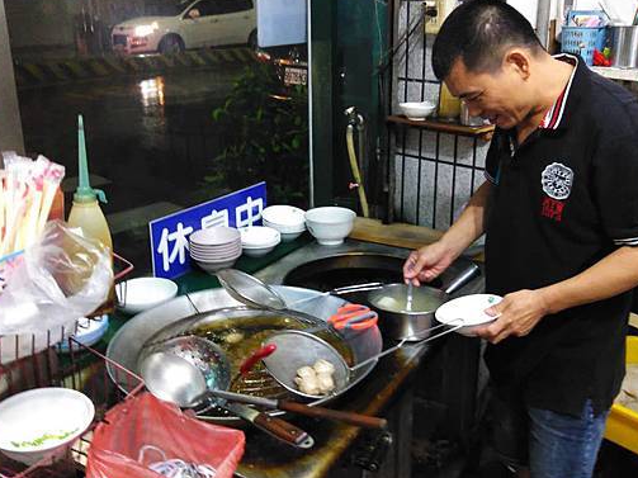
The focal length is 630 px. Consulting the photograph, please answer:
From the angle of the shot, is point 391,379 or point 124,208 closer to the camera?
point 391,379

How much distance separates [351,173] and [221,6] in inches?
41.8

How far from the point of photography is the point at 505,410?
2.26 metres

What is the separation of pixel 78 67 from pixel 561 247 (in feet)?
5.07

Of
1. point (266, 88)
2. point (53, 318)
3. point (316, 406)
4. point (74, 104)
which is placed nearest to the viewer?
point (53, 318)

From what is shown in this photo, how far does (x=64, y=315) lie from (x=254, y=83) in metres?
1.70

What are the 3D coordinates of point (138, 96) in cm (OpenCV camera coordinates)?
(-62, -49, 218)

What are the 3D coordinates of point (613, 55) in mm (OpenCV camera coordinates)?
(1267, -792, 2715)

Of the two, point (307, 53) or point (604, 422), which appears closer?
point (604, 422)

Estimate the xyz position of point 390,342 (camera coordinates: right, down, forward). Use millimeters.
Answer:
(216, 317, 1939)

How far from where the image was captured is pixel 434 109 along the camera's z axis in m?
2.90

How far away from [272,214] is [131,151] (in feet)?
2.54

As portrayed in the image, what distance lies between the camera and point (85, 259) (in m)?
1.36

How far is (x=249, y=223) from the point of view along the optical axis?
2763 millimetres

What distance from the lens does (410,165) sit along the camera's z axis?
10.2 ft

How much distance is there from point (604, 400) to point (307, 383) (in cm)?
95

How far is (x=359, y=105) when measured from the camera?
10.1 feet

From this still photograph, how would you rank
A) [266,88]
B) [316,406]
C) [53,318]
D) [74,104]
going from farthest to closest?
[266,88], [74,104], [316,406], [53,318]

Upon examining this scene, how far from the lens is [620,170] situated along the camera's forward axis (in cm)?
165

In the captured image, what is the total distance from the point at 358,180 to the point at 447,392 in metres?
1.08

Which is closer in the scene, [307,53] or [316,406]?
[316,406]

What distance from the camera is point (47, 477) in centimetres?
152

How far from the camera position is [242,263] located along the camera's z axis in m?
2.54
